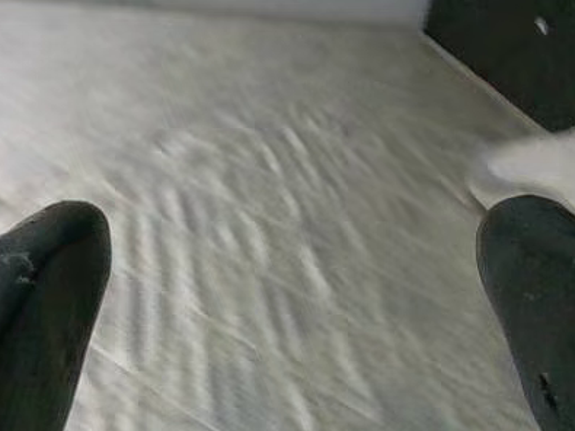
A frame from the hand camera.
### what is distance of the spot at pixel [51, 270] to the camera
75 mm

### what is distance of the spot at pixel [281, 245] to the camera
717 mm

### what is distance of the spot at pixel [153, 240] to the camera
679 mm

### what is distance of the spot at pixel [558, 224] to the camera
89 mm

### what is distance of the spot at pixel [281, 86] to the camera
1113 mm

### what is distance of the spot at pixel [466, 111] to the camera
1162 mm

